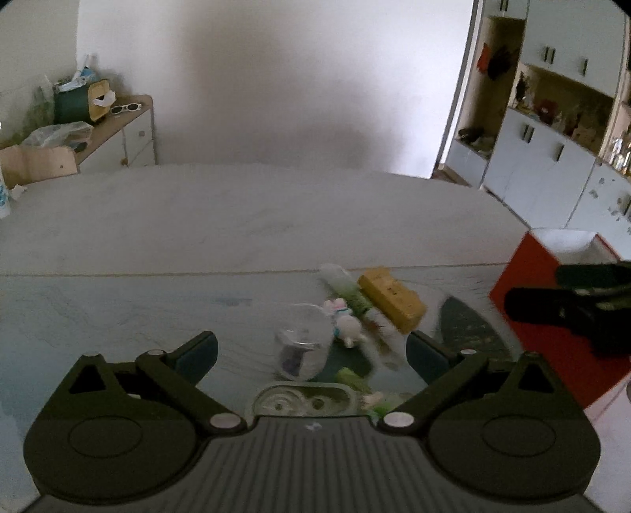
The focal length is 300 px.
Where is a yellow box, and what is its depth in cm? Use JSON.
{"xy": [402, 305], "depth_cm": 25.8}
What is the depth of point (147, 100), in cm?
81.8
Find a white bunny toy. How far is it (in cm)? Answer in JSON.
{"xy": [347, 324], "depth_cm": 25.1}
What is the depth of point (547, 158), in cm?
150.2
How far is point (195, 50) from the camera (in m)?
0.765
